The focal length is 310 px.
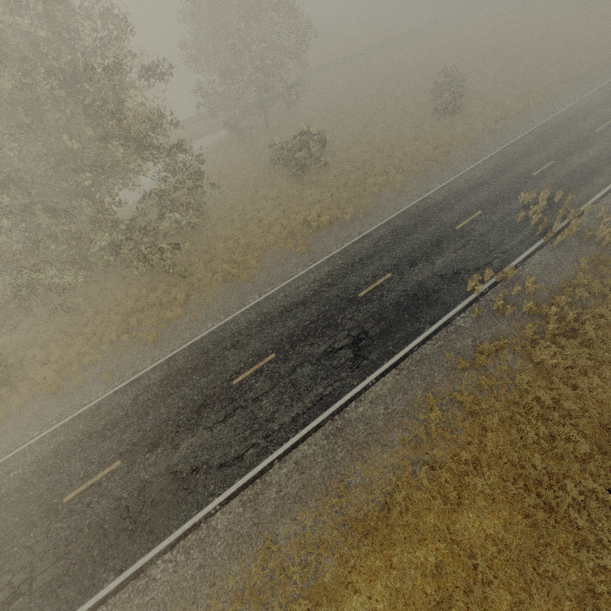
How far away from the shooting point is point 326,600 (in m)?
9.01

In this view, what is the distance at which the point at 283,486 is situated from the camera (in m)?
10.9

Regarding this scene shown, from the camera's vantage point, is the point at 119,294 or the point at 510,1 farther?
the point at 510,1

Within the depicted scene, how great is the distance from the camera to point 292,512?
10.4 metres

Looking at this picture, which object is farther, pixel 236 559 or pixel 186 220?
pixel 186 220

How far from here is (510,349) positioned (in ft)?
41.9

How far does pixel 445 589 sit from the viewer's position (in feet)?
28.8

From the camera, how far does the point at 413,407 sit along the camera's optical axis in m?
11.9

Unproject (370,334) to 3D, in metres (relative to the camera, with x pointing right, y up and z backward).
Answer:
(3.01, -1.34, -14.05)

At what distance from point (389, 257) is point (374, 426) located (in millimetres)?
9240

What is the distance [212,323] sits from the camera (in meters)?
16.4

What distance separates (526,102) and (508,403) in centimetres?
2781

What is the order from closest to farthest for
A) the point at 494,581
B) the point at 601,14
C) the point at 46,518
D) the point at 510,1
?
the point at 494,581 → the point at 46,518 → the point at 601,14 → the point at 510,1

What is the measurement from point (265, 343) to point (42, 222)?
1230cm

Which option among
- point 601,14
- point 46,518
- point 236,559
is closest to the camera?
point 236,559

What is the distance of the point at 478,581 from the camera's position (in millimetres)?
8469

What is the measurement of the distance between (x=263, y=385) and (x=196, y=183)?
1191cm

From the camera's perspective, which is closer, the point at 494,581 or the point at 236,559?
the point at 494,581

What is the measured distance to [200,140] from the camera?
113 ft
